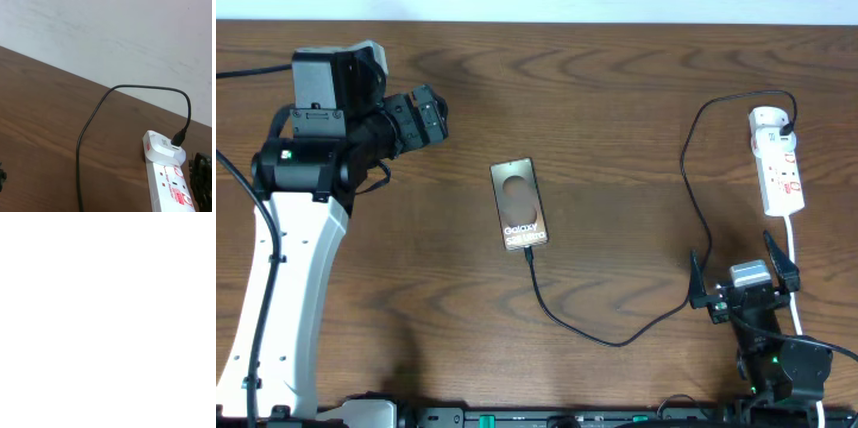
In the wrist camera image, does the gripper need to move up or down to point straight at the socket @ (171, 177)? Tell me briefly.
Down, in its own frame.
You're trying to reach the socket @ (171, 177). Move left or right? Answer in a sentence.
That's right.
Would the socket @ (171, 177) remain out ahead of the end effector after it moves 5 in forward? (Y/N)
Y
